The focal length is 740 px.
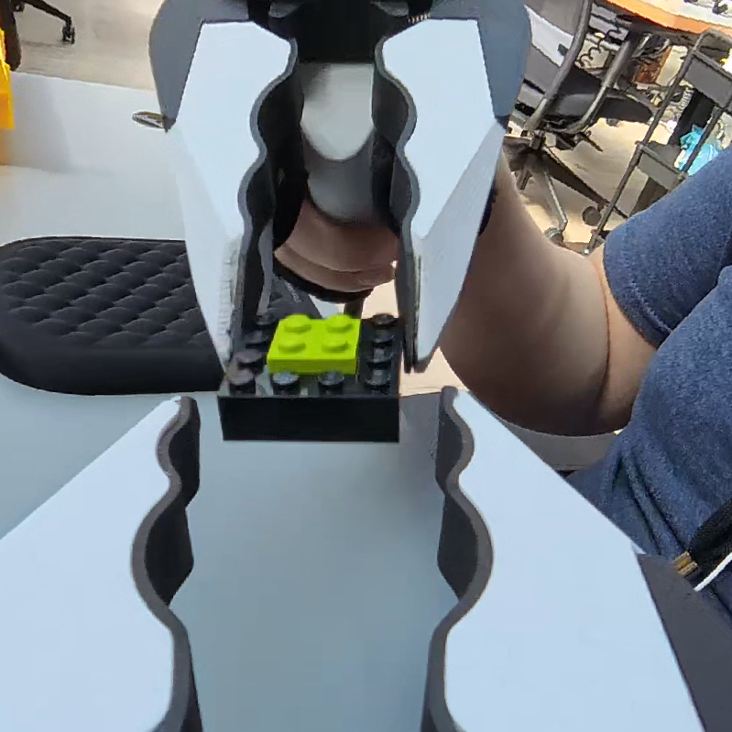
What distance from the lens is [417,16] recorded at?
0.710 feet

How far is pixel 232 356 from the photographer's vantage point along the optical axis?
0.15m

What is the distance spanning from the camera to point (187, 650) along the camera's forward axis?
76 millimetres

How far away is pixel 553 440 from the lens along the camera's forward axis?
44.6 cm

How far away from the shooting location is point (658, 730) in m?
0.07

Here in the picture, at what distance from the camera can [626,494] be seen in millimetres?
361

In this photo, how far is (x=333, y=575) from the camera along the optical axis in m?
0.30

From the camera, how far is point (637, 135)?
13.817 ft

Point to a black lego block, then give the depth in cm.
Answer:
(309, 416), 12.7 cm
